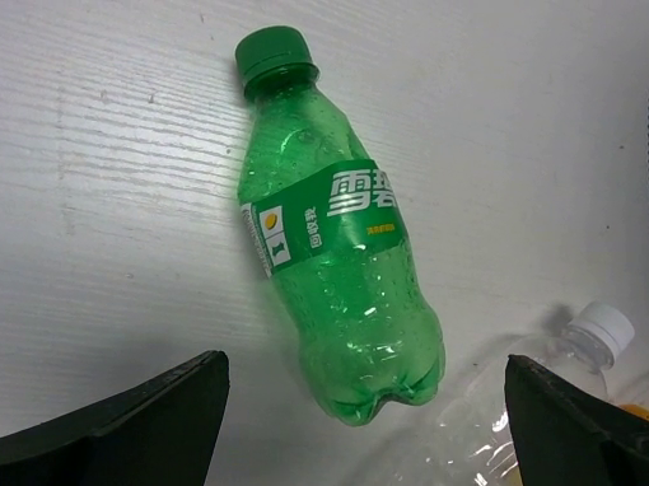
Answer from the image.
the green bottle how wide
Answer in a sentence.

The real width of the green bottle is roughly 57 millimeters.

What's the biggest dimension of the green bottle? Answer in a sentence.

Tip to tip, the green bottle measures about 154 millimeters.

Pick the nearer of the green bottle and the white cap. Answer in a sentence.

Of the green bottle and the white cap, the one in front from the camera's view is the green bottle.

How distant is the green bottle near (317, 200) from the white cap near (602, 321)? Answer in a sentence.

In the real scene, the white cap near (602, 321) and the green bottle near (317, 200) are separated by 167 millimeters, point to point.

